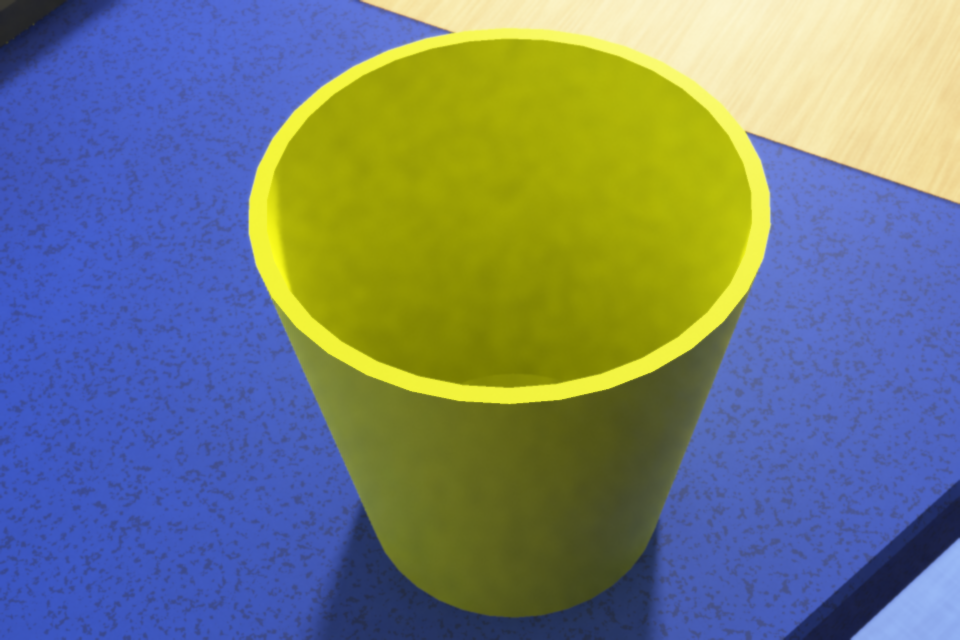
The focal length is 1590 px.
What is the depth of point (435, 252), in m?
0.32
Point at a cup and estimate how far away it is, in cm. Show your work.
Location: (511, 279)
Edge pixels: (379, 540), (581, 35)
Apparent span = sqrt((581 - 379)^2 + (540 - 35)^2) = 544 px
Physical span: about 10.5 cm
Depth = focal length * physical span / apparent span = 1590 * 10.5 / 544 = 30.7 cm
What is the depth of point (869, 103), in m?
0.41
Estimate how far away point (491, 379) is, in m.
0.35
